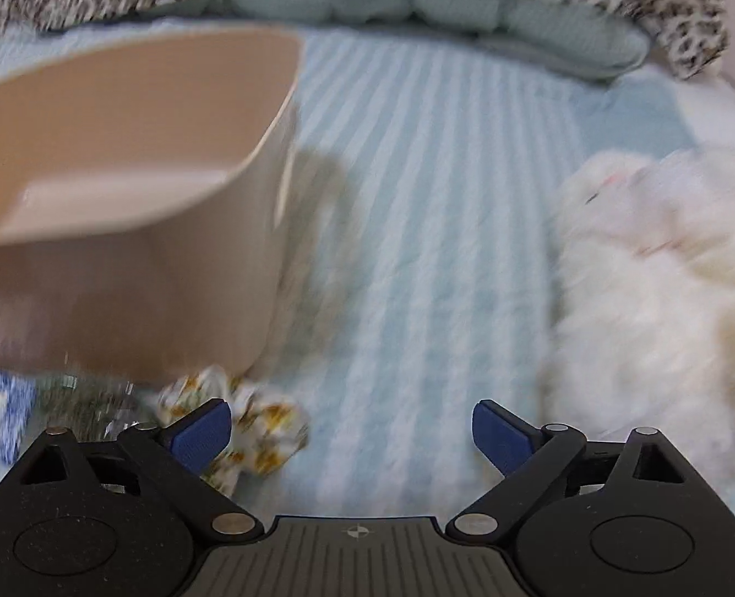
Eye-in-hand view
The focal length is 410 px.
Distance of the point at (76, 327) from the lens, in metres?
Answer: ~0.129 metres
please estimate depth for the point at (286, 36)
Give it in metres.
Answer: ~0.204 metres
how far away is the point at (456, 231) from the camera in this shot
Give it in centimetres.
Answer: ~27.2 centimetres
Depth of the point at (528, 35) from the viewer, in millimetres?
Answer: ~510 millimetres
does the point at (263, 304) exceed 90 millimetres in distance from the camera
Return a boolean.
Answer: True
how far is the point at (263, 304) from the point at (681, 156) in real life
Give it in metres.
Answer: ~0.229 metres
